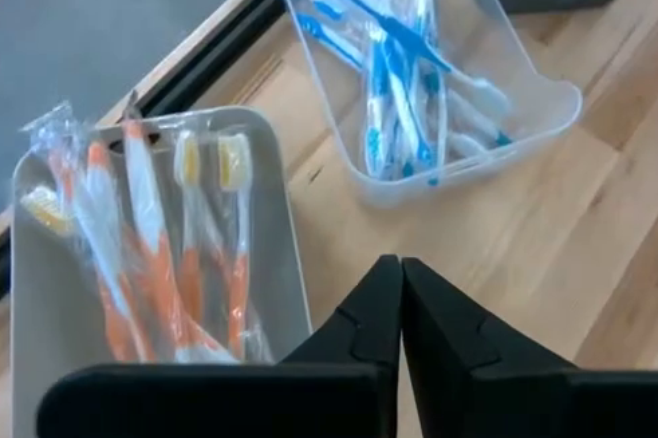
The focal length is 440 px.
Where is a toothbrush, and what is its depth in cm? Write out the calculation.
Location: (233, 149)
Edges: (234, 136), (245, 333)
Size in pixels = sqrt((245 - 234)^2 + (333 - 136)^2) = 197 px
True size: about 10.9 cm
Depth = focal length * true size / size in pixels = 440 * 10.9 / 197 = 24.3 cm
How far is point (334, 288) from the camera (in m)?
0.289
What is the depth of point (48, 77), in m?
1.266
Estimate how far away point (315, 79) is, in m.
0.330
